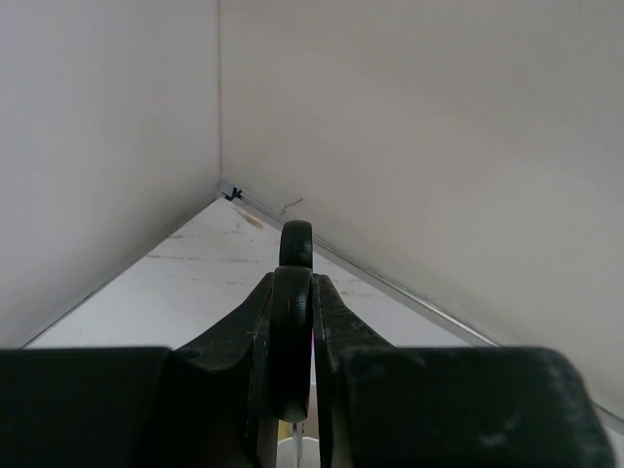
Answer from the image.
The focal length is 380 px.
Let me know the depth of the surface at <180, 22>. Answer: 13.7 inches
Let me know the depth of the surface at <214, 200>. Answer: 20.7 inches
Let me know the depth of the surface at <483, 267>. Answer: 16.2 inches
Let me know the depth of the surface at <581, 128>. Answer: 11.4 inches
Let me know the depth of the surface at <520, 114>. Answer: 12.1 inches
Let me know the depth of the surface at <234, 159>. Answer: 19.9 inches
